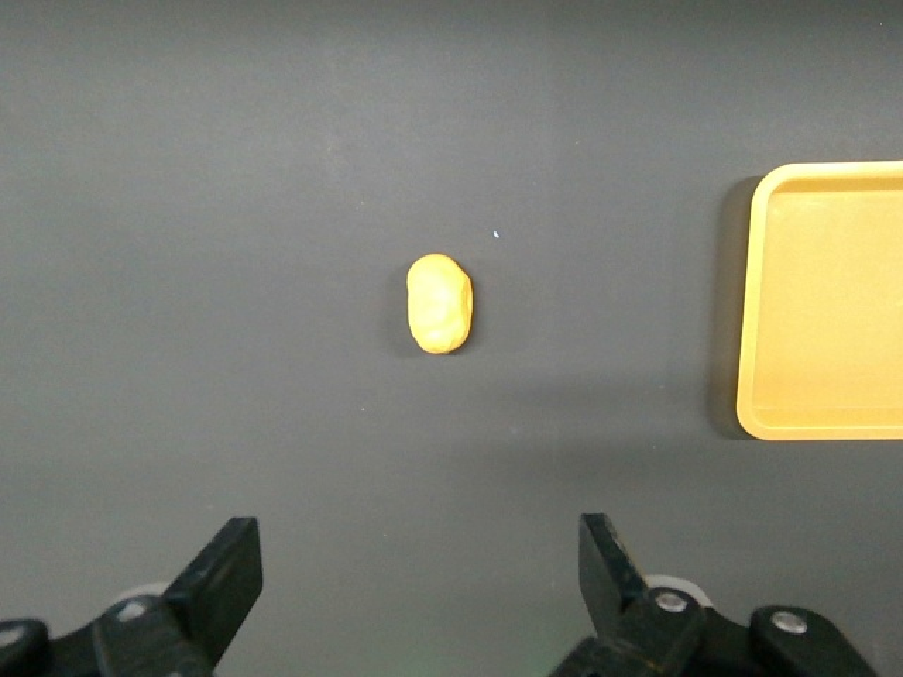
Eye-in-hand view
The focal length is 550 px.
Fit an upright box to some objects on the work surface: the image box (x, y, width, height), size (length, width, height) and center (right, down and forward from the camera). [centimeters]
yellow clay lump: [406, 254, 67, 100]; [8.9, 5.9, 4.8]; [-1.0, -3.5, 52.9] cm

